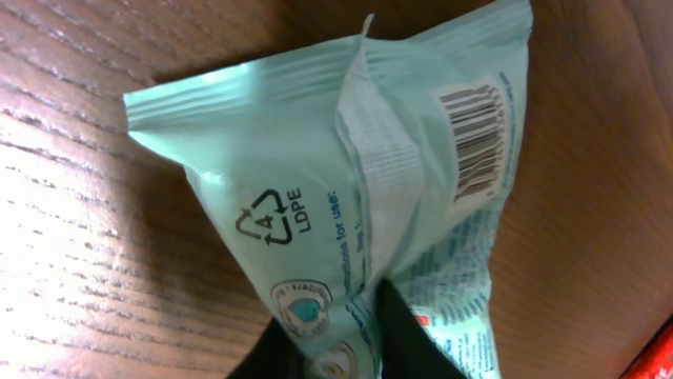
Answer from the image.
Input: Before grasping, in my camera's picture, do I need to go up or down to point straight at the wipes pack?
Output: Up
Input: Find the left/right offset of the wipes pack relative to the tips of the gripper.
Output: 0.2 cm right
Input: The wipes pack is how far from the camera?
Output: 7.6 cm
